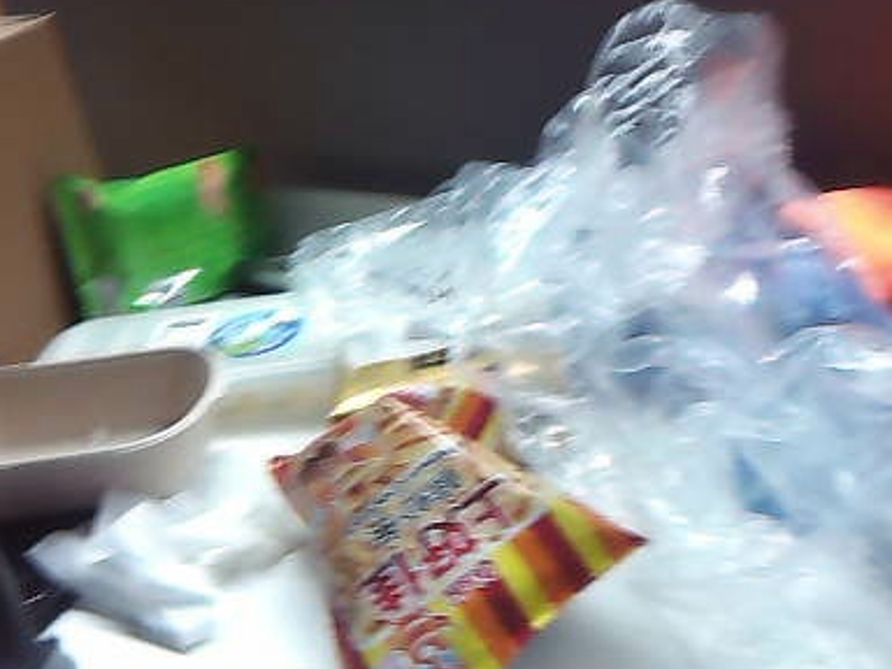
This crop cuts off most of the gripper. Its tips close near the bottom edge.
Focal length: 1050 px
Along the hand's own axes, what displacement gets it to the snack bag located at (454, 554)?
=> 0.057 metres left; 0.288 metres down; 0.262 metres forward
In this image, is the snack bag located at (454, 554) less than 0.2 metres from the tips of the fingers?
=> No
